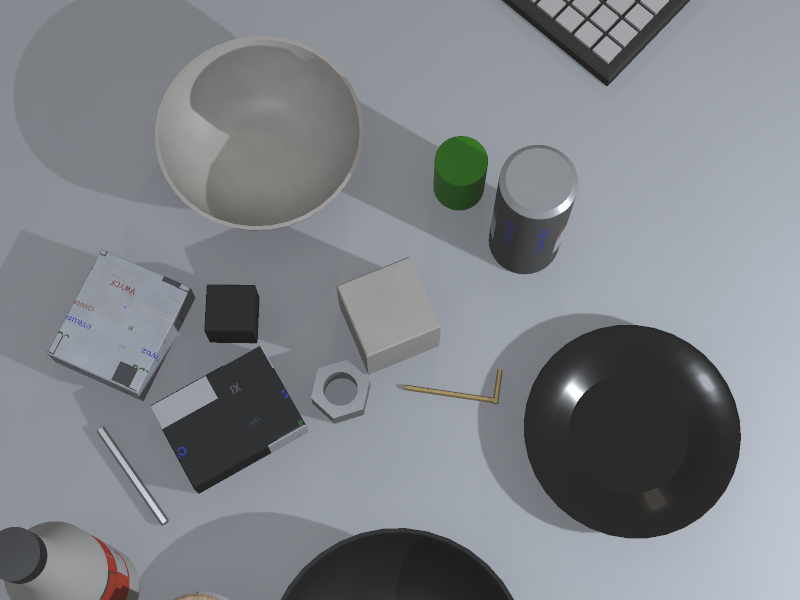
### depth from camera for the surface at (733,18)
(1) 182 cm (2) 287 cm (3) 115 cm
(3) 115 cm

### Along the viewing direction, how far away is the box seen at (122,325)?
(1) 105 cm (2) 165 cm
(1) 105 cm

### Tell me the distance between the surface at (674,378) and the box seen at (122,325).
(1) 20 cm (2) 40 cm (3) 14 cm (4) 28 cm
(2) 40 cm

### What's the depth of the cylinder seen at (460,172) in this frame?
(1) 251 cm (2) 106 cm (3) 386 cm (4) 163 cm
(2) 106 cm

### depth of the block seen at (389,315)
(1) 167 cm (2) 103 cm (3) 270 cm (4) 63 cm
(2) 103 cm

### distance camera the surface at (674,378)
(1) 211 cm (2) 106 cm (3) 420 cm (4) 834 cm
(2) 106 cm

